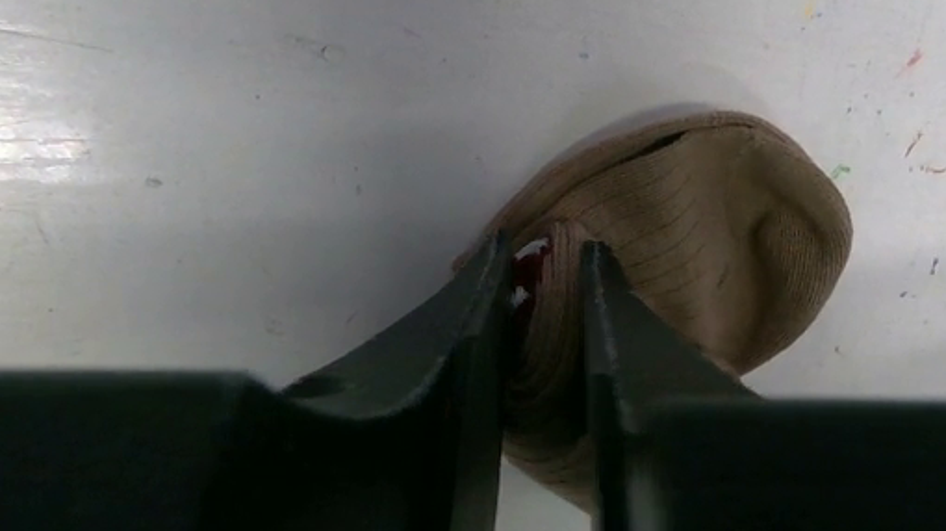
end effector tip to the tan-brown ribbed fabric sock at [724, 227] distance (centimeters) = 5.2
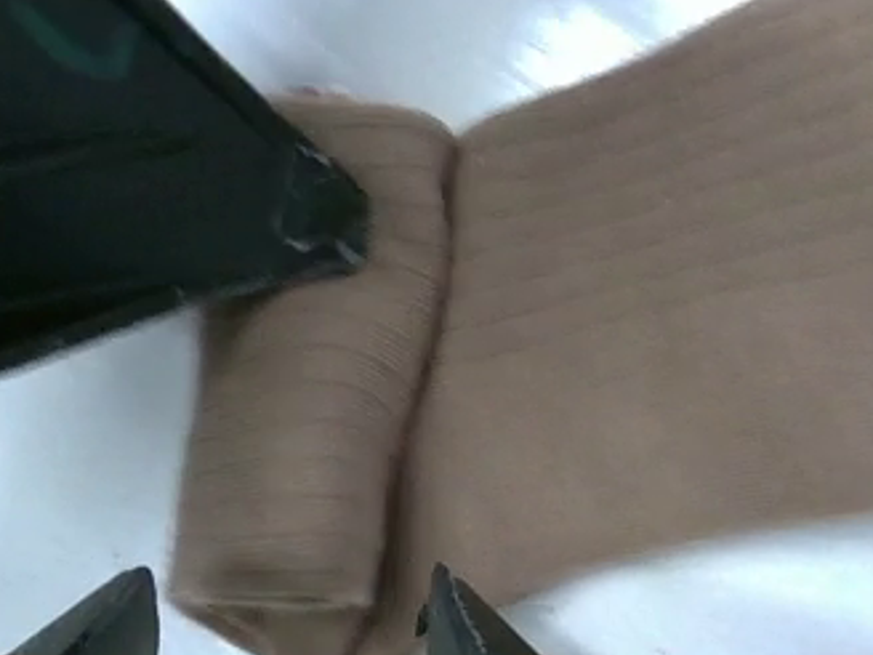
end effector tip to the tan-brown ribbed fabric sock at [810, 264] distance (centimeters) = 9.3
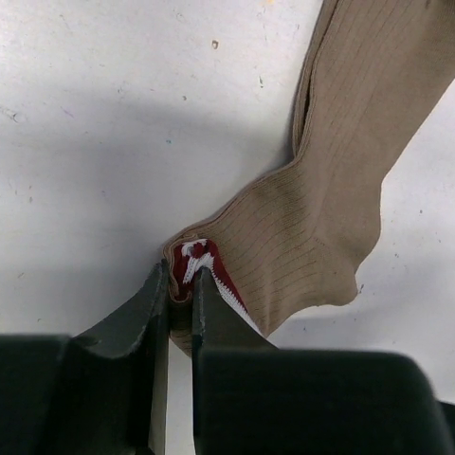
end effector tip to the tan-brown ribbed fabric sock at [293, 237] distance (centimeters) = 6.4
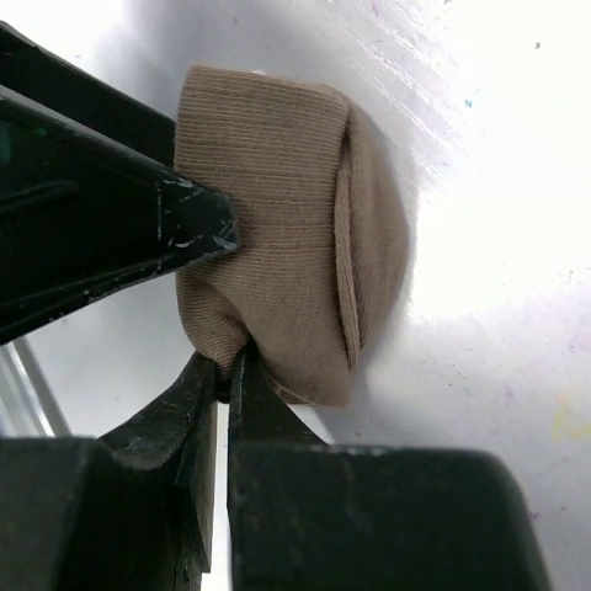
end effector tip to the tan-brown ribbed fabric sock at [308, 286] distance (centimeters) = 4.1
